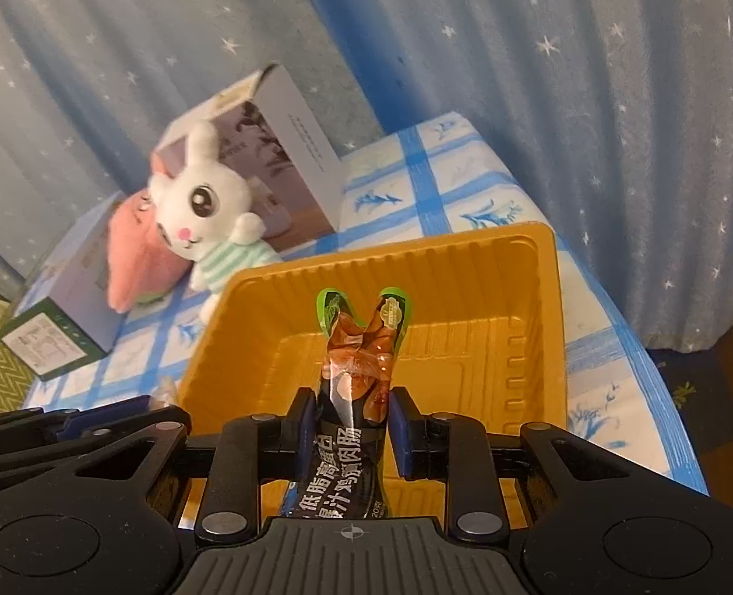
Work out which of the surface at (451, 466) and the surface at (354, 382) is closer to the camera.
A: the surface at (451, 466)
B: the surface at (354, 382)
A: the surface at (451, 466)
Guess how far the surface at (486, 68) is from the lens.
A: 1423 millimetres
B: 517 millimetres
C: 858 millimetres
B: 517 millimetres
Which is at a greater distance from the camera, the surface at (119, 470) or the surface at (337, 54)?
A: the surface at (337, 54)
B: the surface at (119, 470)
A: the surface at (337, 54)
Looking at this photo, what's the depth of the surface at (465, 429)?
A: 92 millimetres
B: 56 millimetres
A: 92 millimetres
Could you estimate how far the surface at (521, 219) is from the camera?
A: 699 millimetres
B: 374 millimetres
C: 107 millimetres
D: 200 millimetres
B: 374 millimetres
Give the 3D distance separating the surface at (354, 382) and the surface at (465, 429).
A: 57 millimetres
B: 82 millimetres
A: 57 millimetres
